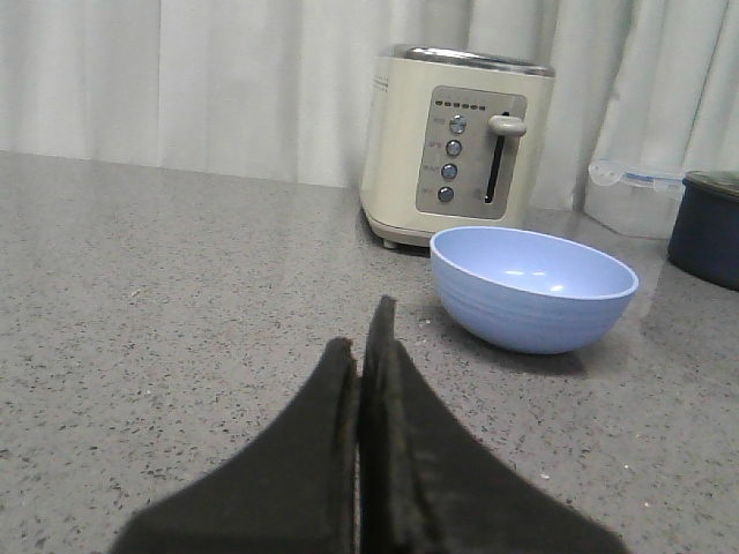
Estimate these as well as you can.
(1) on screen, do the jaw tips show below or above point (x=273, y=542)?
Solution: above
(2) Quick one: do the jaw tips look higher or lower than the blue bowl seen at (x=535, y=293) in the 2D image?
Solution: lower
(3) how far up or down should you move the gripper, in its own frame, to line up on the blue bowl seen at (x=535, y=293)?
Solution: down 6.0 cm
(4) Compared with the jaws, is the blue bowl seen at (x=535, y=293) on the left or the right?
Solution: right
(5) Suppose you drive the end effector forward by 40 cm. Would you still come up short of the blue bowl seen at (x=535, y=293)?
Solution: nope
